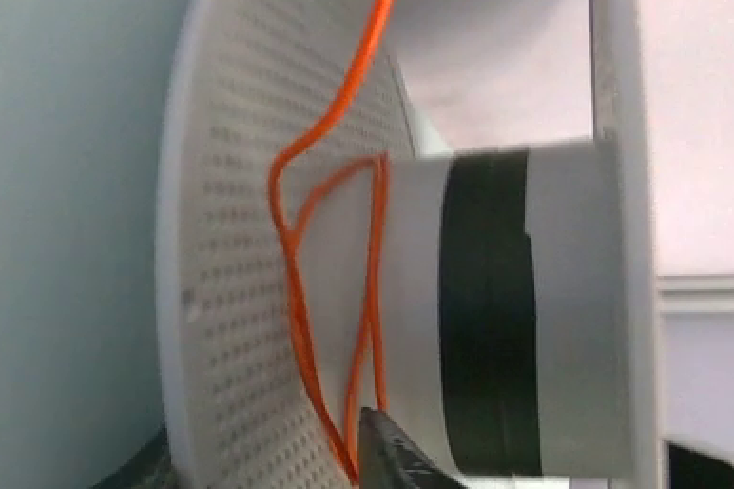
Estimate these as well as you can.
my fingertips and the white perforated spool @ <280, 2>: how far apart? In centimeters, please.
About 9.2 cm.
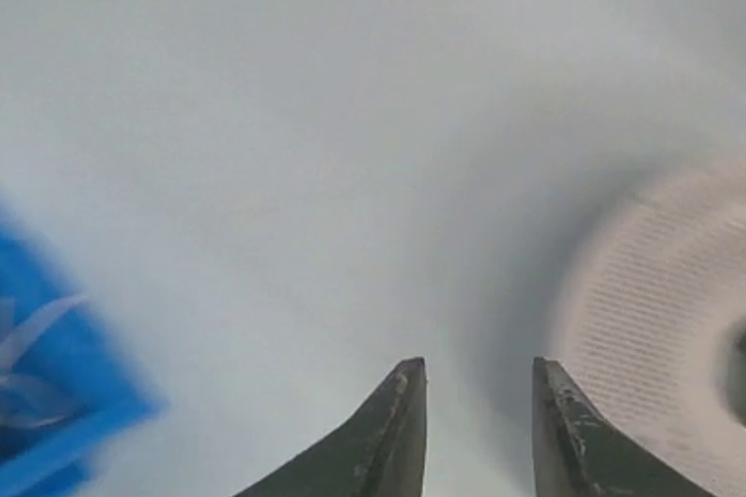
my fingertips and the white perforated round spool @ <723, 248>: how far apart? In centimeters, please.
About 20.7 cm.
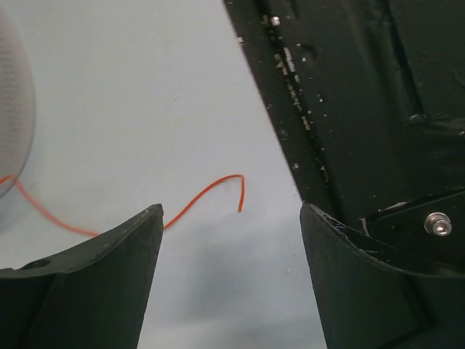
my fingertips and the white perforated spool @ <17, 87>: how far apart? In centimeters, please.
About 19.7 cm.
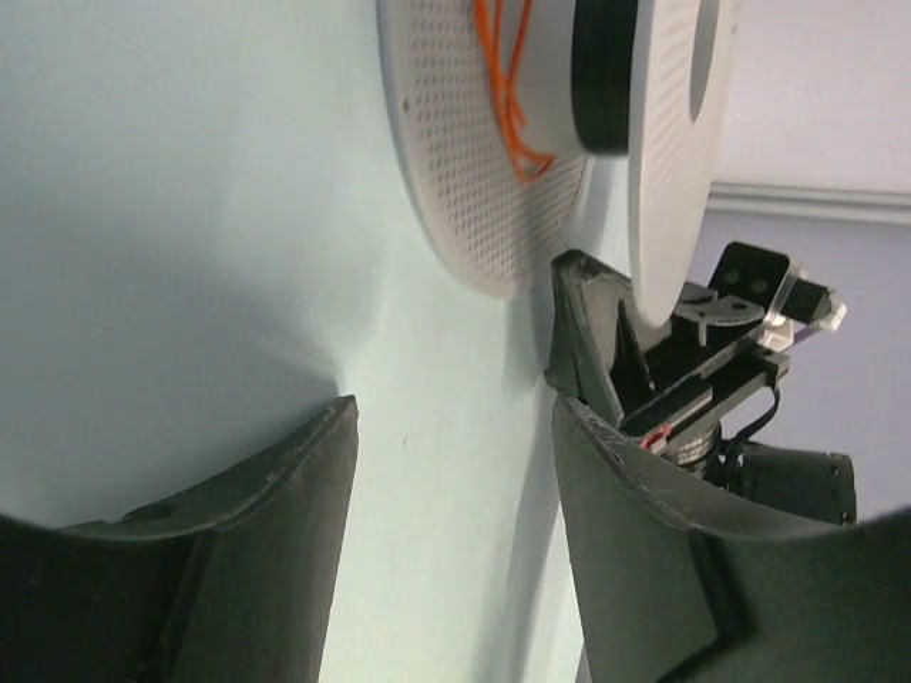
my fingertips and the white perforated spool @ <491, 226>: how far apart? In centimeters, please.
About 7.9 cm.
